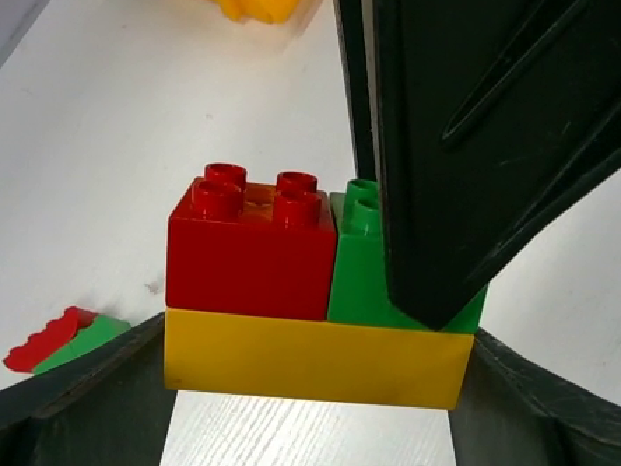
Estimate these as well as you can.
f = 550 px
Q: distance from camera to pixel (4, 371)? A rough figure will do. Reply in plain English.
A: Close to 16 inches.
Q: How much is the distance from pixel (4, 371) to pixel (90, 371)? A rough figure will do. Reply in plain English.
A: Roughly 15 inches.
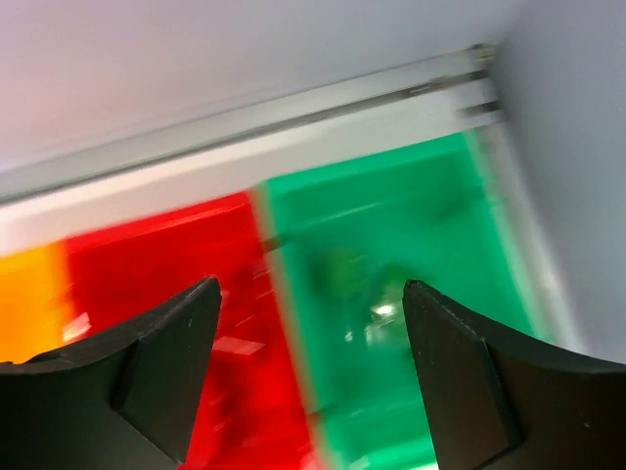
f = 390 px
Q: distance from camera to pixel (392, 50)? A rough figure will do. Reply in plain English.
A: Close to 12 inches.
Q: How much is the distance from pixel (281, 131) to pixel (592, 195)? A rough figure will do. Reply in plain English.
A: Roughly 9 inches.
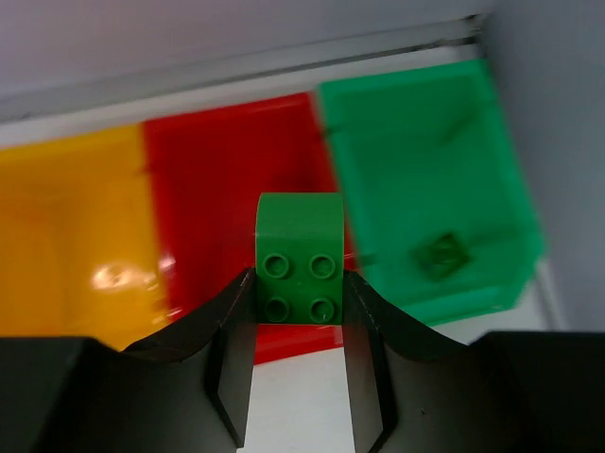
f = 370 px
Q: distance from camera to pixel (274, 153)? A rough figure will do. Reply in plain English.
A: Close to 12 inches.
Q: How much is the distance from pixel (98, 49) to pixel (362, 268)? A rough figure will do. Reply in plain English.
A: Roughly 11 inches.
